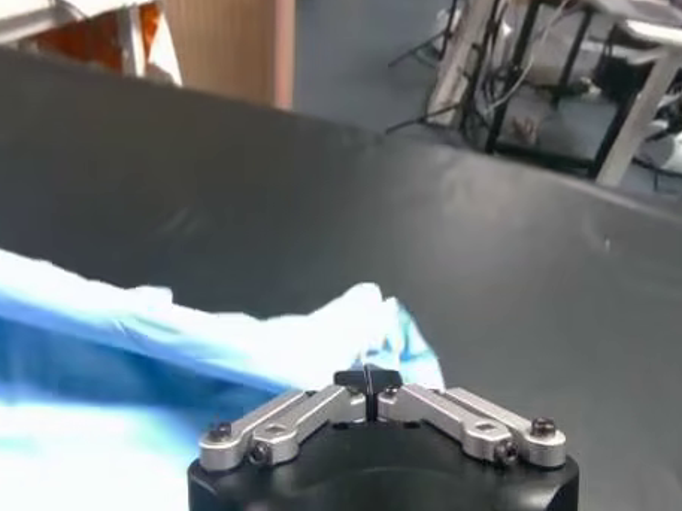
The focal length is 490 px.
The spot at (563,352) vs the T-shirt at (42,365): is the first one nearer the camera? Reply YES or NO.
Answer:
NO.
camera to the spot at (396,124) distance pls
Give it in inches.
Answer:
102 inches.
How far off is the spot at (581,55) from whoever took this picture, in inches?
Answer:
142 inches from the camera.
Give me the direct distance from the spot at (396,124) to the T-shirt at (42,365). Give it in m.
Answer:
I get 2.46 meters.
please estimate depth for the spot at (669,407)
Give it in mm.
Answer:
That's 319 millimeters.
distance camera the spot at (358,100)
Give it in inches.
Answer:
Depth: 110 inches.
